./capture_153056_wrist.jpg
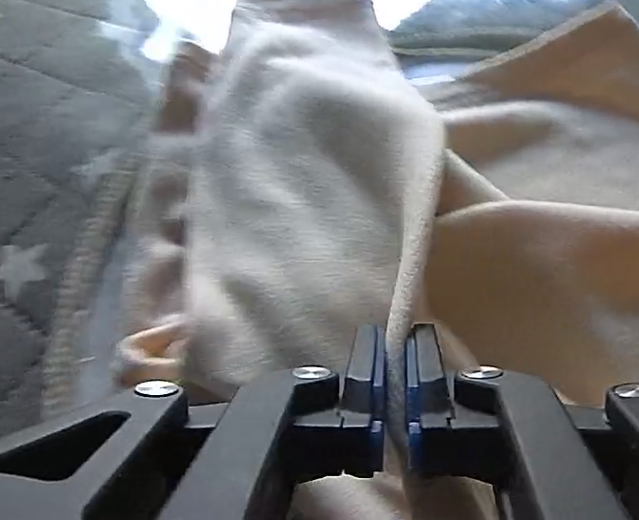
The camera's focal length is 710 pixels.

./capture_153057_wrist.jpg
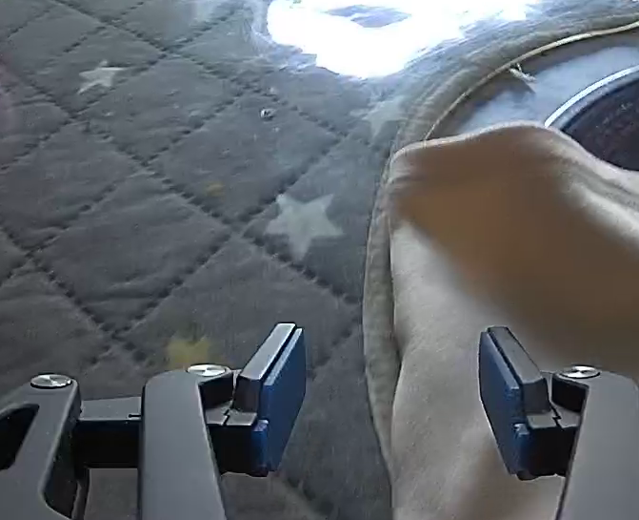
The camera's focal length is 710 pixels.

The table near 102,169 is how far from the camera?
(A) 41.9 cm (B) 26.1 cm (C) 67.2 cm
B
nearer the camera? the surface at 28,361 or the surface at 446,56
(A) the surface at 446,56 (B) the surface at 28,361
B
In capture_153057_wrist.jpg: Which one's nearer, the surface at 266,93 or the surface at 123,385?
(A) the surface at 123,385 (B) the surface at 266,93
A
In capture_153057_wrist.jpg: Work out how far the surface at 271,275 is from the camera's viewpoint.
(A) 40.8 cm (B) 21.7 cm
B
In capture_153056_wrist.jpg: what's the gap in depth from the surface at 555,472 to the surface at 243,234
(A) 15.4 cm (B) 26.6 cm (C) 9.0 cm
A
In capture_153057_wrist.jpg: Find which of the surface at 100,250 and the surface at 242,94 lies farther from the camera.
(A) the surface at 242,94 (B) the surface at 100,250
A
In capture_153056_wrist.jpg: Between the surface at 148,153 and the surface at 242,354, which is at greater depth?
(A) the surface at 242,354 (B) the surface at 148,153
B
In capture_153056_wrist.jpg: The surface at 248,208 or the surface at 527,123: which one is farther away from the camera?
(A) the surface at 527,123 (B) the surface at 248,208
A
